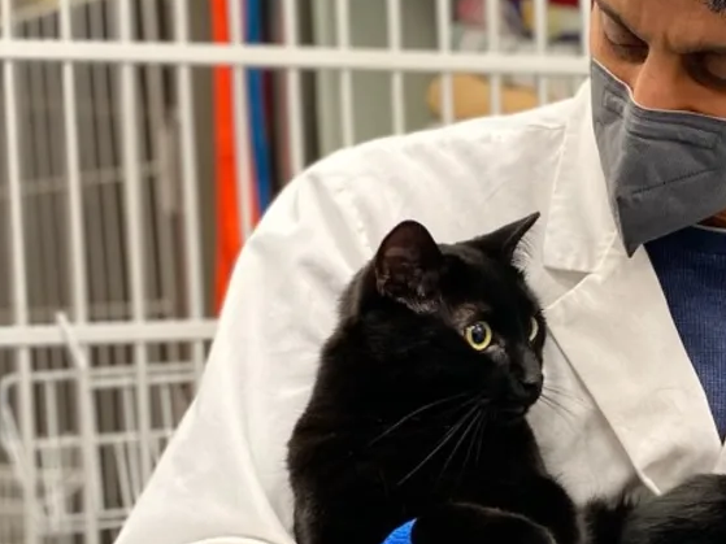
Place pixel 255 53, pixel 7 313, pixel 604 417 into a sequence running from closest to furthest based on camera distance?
1. pixel 604 417
2. pixel 255 53
3. pixel 7 313

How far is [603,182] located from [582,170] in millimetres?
26

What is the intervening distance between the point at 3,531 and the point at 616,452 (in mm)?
1219

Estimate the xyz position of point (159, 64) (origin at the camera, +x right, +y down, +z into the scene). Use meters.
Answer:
(-0.20, -0.20, 1.37)

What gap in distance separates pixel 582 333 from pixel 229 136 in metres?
0.73

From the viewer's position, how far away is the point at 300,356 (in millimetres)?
949

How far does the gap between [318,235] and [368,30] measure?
809mm

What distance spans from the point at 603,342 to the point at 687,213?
0.11 metres

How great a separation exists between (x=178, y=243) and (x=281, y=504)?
1075mm

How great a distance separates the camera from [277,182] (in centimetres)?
171

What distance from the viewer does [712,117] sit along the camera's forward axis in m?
0.88

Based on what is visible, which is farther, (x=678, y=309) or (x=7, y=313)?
(x=7, y=313)

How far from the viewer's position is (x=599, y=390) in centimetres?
94

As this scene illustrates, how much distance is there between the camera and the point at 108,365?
1750 millimetres

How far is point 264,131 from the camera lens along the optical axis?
1709 millimetres

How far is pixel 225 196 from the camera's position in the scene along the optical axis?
62.9 inches

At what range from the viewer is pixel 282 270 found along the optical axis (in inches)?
38.3

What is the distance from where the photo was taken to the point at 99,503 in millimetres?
1392

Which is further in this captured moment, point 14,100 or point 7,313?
point 7,313

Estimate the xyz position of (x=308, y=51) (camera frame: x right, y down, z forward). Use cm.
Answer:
(-5, -22, 138)

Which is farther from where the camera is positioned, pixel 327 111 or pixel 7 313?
pixel 7 313

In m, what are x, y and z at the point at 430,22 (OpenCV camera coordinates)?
(0.10, -0.34, 1.80)

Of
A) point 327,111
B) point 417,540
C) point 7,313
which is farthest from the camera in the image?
point 7,313
